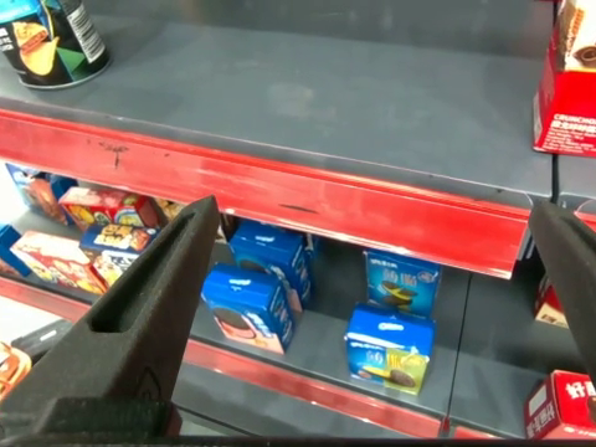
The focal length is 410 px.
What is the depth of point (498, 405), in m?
0.525
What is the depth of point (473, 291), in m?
0.626
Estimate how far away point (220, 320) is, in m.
0.551
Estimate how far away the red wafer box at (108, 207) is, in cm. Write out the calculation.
Physical size ≈ 14.2 cm
Edges: (65, 209), (152, 206)
Apparent size = √((152 - 65)² + (209 - 206)²) = 87 px
Distance = focal length · physical size / apparent size = 410 · 14.2 / 87 = 66.9 cm
